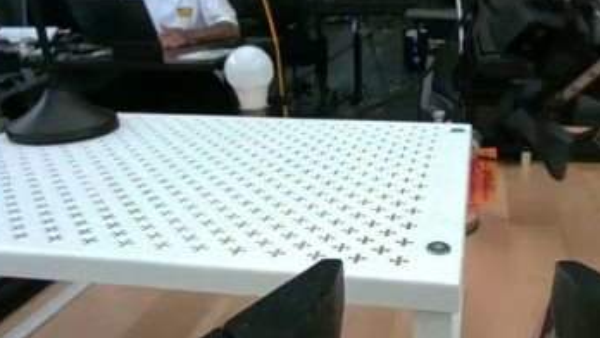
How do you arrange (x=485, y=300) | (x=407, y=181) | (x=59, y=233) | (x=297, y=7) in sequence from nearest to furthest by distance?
(x=59, y=233)
(x=407, y=181)
(x=485, y=300)
(x=297, y=7)

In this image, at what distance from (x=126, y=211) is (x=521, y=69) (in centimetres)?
35.9

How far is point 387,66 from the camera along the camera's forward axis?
150.14 inches

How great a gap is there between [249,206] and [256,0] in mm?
3255

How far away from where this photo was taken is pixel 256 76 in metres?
0.717

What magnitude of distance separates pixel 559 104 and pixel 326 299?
0.448 m

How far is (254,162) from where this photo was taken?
0.333 metres

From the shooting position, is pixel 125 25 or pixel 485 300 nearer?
pixel 485 300

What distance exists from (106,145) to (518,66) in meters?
0.336

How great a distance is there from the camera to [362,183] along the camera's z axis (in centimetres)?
29.1

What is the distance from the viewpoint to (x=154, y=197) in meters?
0.290

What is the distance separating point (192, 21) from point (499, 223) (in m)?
2.489

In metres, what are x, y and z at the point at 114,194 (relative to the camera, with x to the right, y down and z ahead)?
(-0.091, 0.013, 0.299)

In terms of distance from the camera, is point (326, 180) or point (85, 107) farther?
point (85, 107)

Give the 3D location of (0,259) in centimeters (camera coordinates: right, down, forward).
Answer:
(-12.0, 3.7, 24.8)

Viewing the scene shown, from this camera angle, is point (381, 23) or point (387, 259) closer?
point (387, 259)

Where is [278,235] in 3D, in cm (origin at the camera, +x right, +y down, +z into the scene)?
(-0.8, 2.8, 23.9)

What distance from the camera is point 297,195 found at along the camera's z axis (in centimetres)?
28.1

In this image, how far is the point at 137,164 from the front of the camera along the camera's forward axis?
0.341 meters

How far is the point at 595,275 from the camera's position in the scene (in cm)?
8.9

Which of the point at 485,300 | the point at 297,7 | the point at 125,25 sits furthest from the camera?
the point at 297,7

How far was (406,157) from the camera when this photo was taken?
0.328m

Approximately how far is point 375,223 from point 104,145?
0.700 feet
